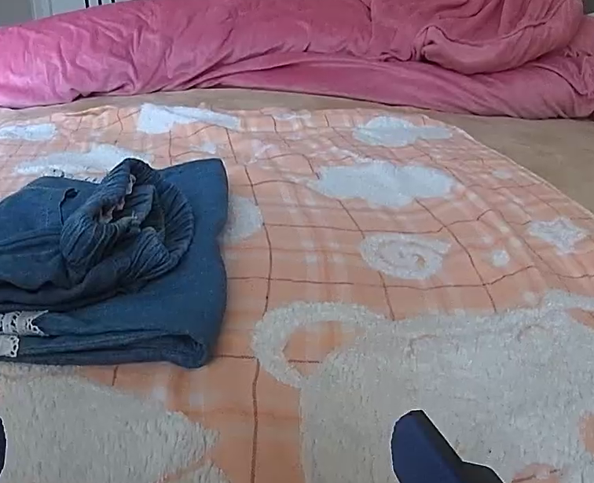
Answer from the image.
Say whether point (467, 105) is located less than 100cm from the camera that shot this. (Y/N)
Y
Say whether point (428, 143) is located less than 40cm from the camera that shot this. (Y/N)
N
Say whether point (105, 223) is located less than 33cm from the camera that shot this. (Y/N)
Y
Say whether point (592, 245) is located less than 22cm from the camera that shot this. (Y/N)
N
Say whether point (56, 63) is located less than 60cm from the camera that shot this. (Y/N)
N
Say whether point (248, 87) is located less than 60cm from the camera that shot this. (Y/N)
N
